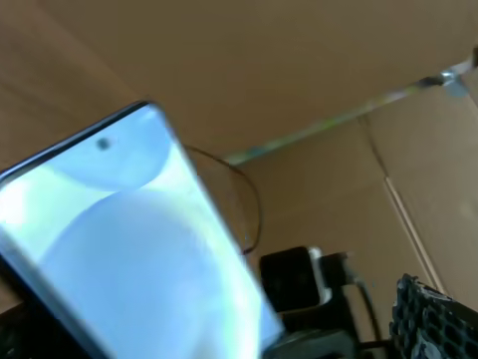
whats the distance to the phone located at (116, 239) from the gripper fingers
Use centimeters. Around 3.9 centimeters to the phone located at (116, 239).
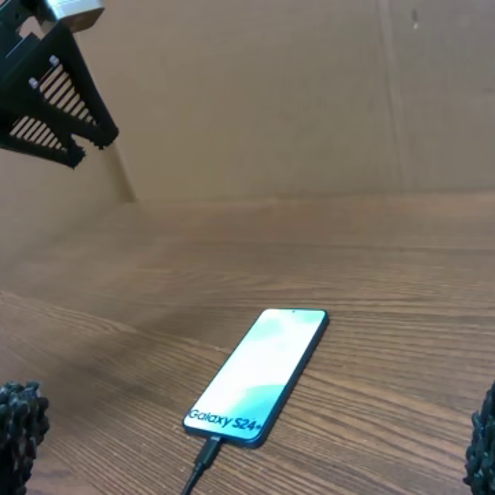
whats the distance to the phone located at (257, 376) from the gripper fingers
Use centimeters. Around 29.8 centimeters to the phone located at (257, 376).
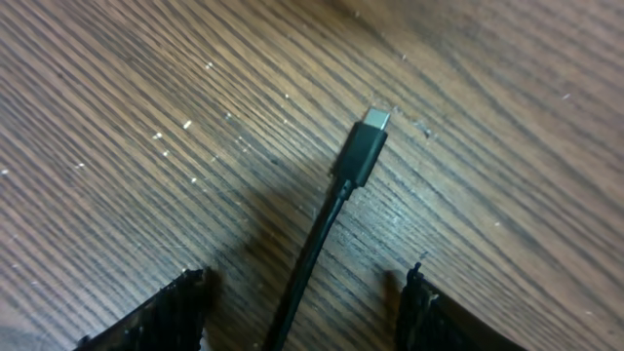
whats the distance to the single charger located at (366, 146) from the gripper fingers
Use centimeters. Around 5.0 centimeters to the single charger located at (366, 146).
